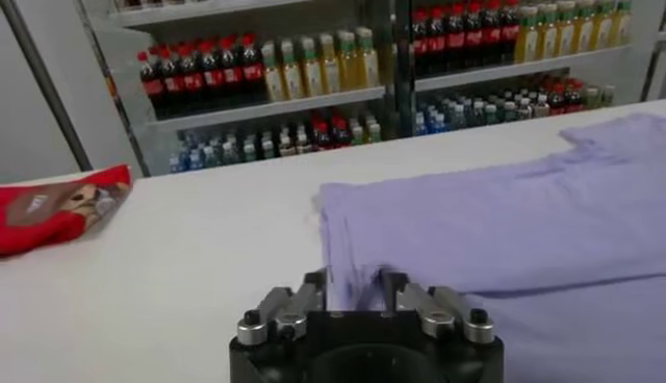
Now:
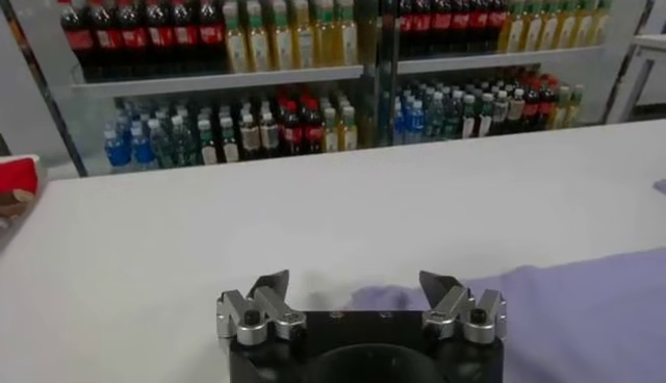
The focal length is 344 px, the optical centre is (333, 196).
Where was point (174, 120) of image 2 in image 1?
[224, 146]
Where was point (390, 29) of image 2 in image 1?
[406, 52]
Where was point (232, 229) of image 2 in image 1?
[254, 198]
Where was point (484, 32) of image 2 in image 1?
[498, 46]
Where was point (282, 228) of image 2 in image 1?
[287, 196]
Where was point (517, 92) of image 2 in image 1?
[541, 98]
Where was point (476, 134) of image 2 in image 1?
hidden
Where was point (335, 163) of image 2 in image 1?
[334, 156]
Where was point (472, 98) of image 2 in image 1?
[494, 107]
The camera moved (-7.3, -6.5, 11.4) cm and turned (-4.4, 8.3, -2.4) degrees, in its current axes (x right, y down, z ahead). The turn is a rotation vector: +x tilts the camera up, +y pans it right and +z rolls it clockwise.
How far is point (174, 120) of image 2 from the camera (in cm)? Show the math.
Same point in image 1: (224, 146)
Lens distortion: small
Without the rotation = (224, 146) rotated by (4.4, -8.3, 2.4) degrees = (167, 109)
Shift in y = 109 - 120 = -11 px
Pixels from centre = 109 - 196 = -87 px
Depth = (focal length * move down - pixels from centre * move ahead) / shift = (344 * (-6.5) - (-87) * 11.4) / (-11) = (-2236 - (-991.8)) / (-11) = -1244.2 / (-11) = 113.1 cm
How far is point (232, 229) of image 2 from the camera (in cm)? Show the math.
Same point in image 1: (254, 198)
Lens distortion: small
Without the rotation = (254, 198) rotated by (4.4, -8.3, 2.4) degrees = (200, 166)
Shift in y = 166 - 229 = -63 px
Pixels from centre = 166 - 196 = -30 px
Depth = (focal length * move down - pixels from centre * move ahead) / shift = (344 * (-6.5) - (-30) * 11.4) / (-63) = (-2236 - (-342)) / (-63) = -1894 / (-63) = 30.1 cm
